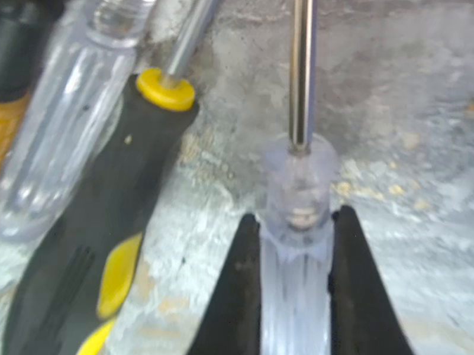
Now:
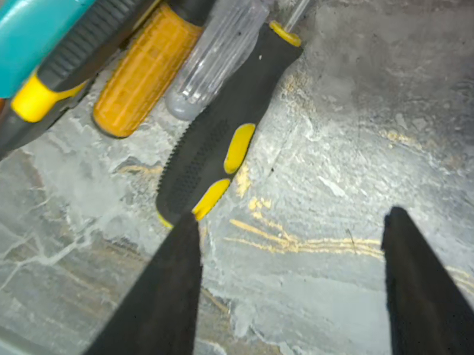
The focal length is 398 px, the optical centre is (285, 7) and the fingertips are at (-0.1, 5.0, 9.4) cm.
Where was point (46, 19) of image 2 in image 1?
out of view
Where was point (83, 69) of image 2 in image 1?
out of view
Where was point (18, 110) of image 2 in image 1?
out of view
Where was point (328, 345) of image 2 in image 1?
out of view
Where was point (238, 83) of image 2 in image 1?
[100, 185]
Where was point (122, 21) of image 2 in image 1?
out of view
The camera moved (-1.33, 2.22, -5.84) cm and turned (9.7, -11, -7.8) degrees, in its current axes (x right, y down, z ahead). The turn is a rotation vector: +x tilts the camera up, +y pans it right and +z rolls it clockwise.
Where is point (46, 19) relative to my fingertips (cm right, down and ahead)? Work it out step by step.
Same point in image 1: out of view, so can't triangulate
Estimated depth ≈ 15.3 cm
Right of the camera = (x − centre x) × depth / focal length = (46 − 285) × 15.3 / 398 = -9.2 cm
Down from the camera = (y − centre y) × depth / focal length = (19 − 7) × 15.3 / 398 = 0.5 cm
Offset = (right, down, depth) − fingertips = (-9.2, 0.5, 15.3) − (-0.1, 5.0, 9.4) = (-9.1, -4.5, 5.9) cm
Between the fingers? no
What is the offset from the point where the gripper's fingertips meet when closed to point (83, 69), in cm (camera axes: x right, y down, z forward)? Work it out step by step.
Same point in image 1: out of view, so can't triangulate
Estimated depth ≈ 14.1 cm
Right of the camera = (x − centre x) × depth / focal length = (83 − 285) × 14.1 / 398 = -7.2 cm
Down from the camera = (y − centre y) × depth / focal length = (69 − 7) × 14.1 / 398 = 2.2 cm
Offset = (right, down, depth) − fingertips = (-7.2, 2.2, 14.1) − (-0.1, 5.0, 9.4) = (-7.1, -2.8, 4.7) cm
Between the fingers? no
